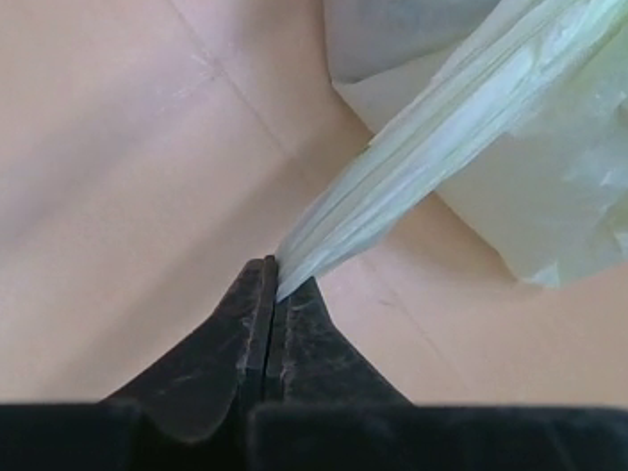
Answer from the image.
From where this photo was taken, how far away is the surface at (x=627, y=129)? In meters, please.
0.219 meters
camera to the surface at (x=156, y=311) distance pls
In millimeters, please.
287 millimeters
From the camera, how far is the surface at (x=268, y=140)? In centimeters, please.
30.3 centimeters
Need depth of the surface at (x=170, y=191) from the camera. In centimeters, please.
28.9 centimeters
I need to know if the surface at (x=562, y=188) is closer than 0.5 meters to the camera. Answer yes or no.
yes
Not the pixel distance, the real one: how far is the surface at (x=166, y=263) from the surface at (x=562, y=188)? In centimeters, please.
15.6 centimeters
